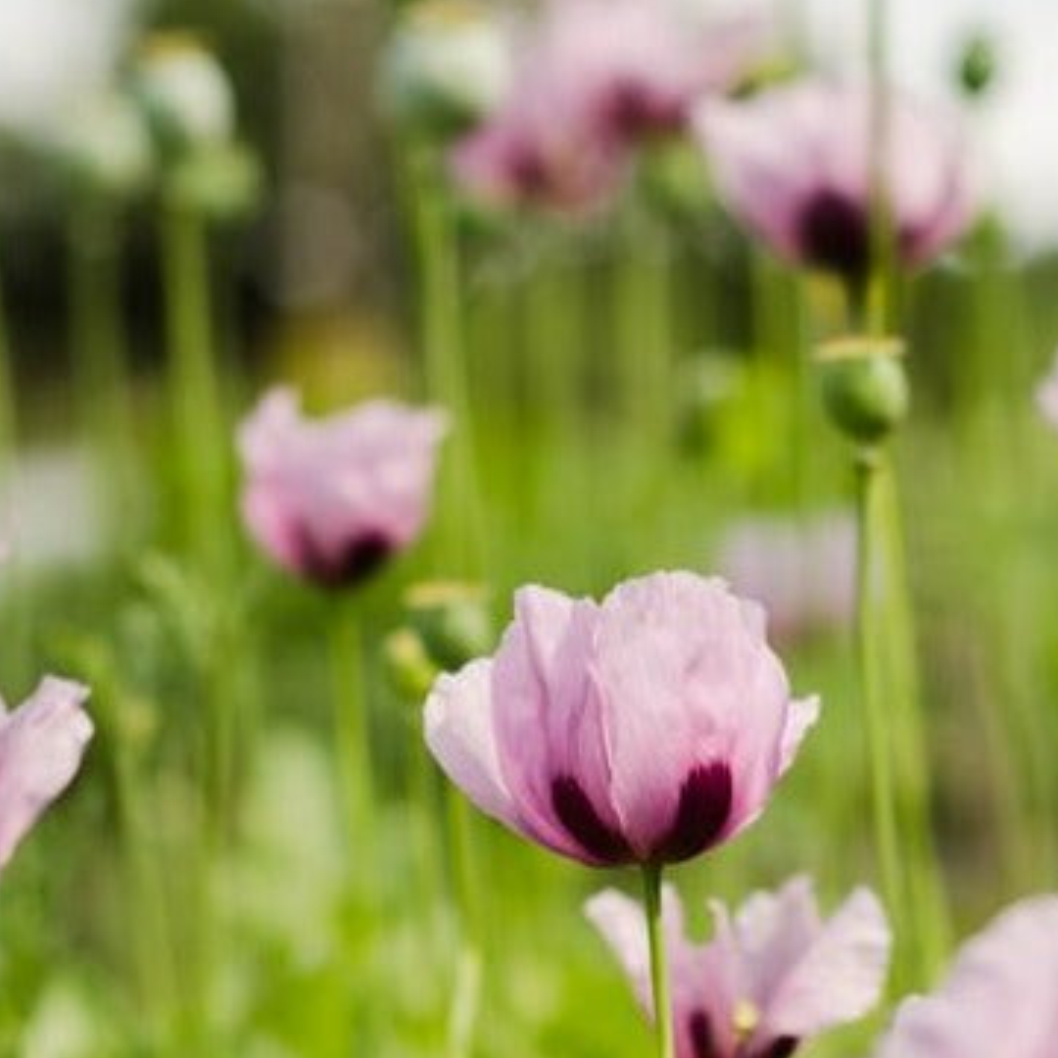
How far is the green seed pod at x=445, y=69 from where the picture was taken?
From where the picture was taken, the green seed pod at x=445, y=69 is about 149 cm away.
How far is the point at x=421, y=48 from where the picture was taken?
From where the picture was taken, the point at x=421, y=48 is about 150 cm away.
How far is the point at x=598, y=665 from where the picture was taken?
From where the picture was taken, the point at x=598, y=665 is about 96 cm away.
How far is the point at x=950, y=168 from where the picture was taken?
From where the picture was taken, the point at x=950, y=168 is about 143 cm away.
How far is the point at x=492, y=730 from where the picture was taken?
From where the picture was taken, the point at x=492, y=730 is about 98 cm away.
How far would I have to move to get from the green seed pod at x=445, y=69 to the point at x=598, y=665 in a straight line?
Between the green seed pod at x=445, y=69 and the point at x=598, y=665, the distance is 56 cm.
